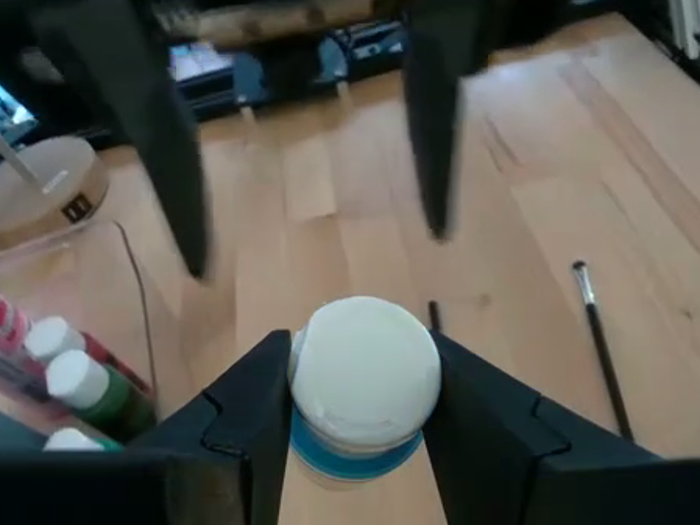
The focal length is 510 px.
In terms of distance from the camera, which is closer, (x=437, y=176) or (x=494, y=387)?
(x=494, y=387)

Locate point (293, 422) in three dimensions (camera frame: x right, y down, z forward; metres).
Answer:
(-0.011, 0.031, 0.096)

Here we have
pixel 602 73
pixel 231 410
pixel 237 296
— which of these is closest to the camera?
pixel 231 410

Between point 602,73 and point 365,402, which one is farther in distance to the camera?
point 602,73

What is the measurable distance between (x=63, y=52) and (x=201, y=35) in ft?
0.136

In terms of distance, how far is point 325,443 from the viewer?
3.55 inches

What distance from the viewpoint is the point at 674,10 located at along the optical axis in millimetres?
488

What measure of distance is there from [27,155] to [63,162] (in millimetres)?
62

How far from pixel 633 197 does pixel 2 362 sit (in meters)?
0.457

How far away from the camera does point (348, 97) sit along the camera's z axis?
0.541 m

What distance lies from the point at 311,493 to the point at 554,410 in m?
0.264

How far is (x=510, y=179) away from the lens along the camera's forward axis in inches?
16.95

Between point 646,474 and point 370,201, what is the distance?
1.324 feet

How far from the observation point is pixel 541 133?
1.504 feet

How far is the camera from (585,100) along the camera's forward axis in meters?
0.474

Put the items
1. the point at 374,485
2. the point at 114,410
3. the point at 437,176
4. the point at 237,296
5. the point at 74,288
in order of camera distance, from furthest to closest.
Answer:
the point at 74,288 > the point at 237,296 > the point at 374,485 > the point at 114,410 > the point at 437,176

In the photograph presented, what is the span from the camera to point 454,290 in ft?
1.223

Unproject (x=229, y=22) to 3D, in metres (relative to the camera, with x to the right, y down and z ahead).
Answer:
(-0.037, -0.074, 0.153)

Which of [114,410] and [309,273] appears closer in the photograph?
[114,410]

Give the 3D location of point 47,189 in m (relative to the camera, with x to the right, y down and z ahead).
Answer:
(-0.307, -0.074, 0.486)

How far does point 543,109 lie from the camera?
0.477m

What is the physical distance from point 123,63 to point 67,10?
1.9 cm

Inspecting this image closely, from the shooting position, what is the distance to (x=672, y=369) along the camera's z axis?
315mm
